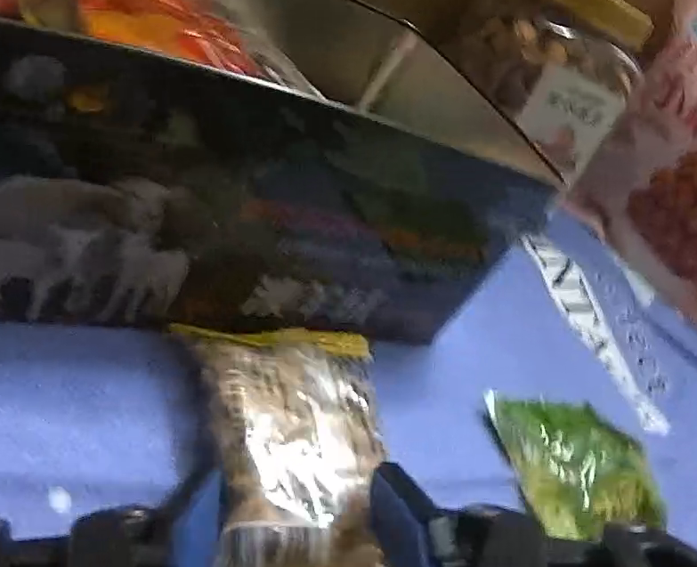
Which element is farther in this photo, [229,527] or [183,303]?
[183,303]

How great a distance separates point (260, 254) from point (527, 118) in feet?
0.721

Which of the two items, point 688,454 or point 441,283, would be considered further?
point 688,454

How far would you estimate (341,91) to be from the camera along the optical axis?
0.309 m

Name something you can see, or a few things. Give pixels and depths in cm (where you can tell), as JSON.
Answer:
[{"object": "nut jar", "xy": [549, 45], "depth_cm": 32.7}, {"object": "green snack packet", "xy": [576, 473], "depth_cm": 24.6}, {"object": "clear nut packet", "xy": [291, 455]}, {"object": "open dark tin", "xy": [202, 197], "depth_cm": 16.0}]

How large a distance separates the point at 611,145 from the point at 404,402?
0.329 m

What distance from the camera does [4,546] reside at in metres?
0.082

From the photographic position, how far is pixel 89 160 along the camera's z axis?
13.7 centimetres

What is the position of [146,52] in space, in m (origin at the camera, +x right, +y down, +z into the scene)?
(-0.041, -0.048, 0.127)

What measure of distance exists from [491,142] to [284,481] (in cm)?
16.3

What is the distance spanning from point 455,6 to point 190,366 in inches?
12.22

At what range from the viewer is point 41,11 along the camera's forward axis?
19.8 centimetres

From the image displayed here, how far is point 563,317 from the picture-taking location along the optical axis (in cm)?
35.6

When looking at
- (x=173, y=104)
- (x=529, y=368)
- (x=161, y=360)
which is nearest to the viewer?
(x=173, y=104)

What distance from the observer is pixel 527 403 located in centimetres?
26.1

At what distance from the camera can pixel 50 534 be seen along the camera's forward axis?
0.127 metres

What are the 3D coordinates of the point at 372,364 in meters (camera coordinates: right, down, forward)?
(0.009, 0.029, 0.235)

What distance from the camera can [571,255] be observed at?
40.6cm
